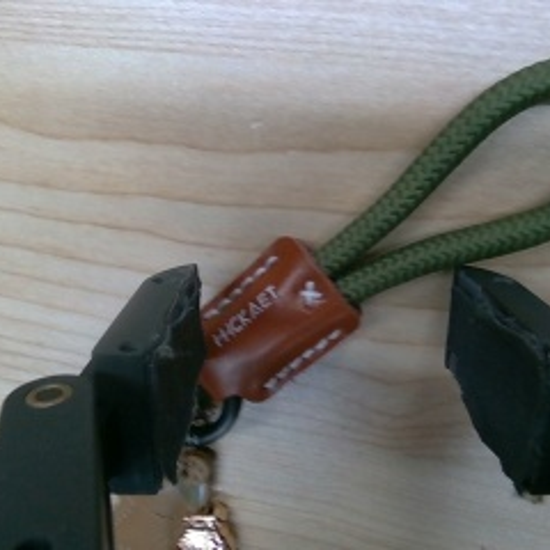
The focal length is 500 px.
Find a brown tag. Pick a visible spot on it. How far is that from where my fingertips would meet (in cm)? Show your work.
Where the fingertips would meet: pixel (324, 303), depth ~ 11.2 cm
Brown tag: pixel (278, 317), depth ~ 10.4 cm
Ahead = object depth - fingertip depth = 10.4 - 11.2 = -0.8 cm
Right of the fingertips ~ -1.0 cm
Down from the fingertips ~ 0.2 cm
Straight-line distance = sqrt(ahead**2 + right**2 + down**2) = sqrt((-0.8)**2 + (-1.0)**2 + 0.2**2) = 1.3 cm
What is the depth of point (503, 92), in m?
0.092
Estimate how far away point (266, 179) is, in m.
0.107
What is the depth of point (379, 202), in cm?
10.1
